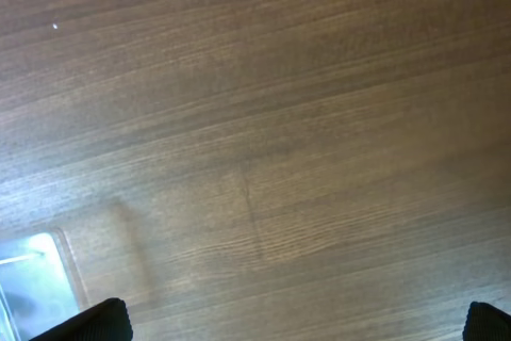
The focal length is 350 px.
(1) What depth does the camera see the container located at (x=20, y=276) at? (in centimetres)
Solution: 33.9
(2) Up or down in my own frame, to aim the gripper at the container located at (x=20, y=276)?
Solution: down
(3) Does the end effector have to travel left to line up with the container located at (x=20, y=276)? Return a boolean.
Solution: true
